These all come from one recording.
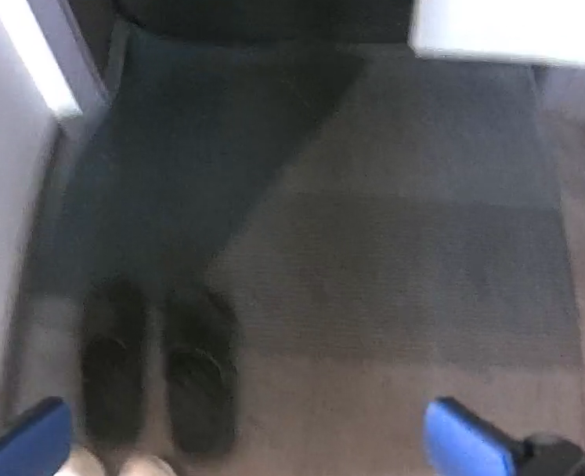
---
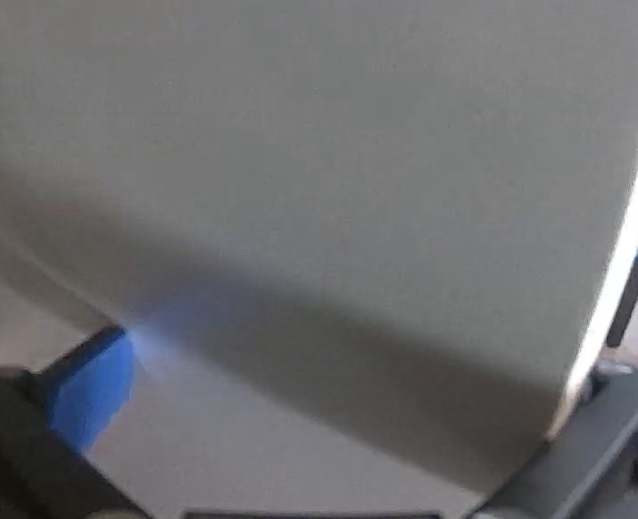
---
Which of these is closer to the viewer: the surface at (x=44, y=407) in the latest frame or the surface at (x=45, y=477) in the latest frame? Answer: The surface at (x=45, y=477) in the latest frame, it seems.
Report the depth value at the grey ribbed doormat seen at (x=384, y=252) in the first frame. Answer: It's 38.7 inches away.
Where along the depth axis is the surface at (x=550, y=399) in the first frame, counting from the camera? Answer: That's 33.2 inches.
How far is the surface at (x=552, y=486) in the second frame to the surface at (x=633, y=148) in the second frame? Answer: Somewhere around 1.5 inches.
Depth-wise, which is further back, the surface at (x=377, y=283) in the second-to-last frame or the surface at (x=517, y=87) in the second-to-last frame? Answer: The surface at (x=517, y=87) in the second-to-last frame.
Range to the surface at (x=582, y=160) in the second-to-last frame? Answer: Around 41.9 inches.
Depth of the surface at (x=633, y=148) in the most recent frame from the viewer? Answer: It's about 2.5 inches away.
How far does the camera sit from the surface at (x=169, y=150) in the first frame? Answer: About 43.7 inches from the camera.
